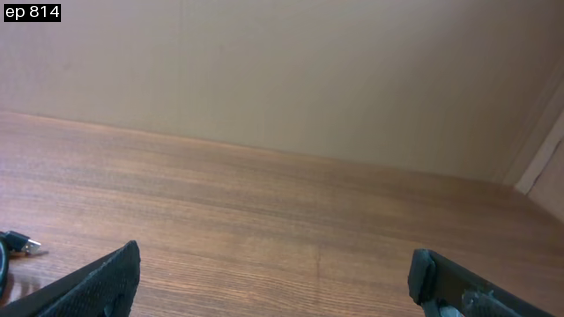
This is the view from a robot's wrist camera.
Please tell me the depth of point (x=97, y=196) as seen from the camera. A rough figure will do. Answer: 16 inches.
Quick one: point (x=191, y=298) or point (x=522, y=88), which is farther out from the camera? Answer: Point (x=522, y=88).
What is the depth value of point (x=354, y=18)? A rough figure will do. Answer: 21 inches.
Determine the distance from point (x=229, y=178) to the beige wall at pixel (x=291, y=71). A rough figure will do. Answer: 10 inches.
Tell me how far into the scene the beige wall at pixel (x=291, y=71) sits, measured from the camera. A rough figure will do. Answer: 22 inches.
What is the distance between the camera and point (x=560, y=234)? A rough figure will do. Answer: 19 inches.
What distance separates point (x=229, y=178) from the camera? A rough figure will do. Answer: 20 inches.
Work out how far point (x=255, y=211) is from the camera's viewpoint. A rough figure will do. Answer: 17 inches.
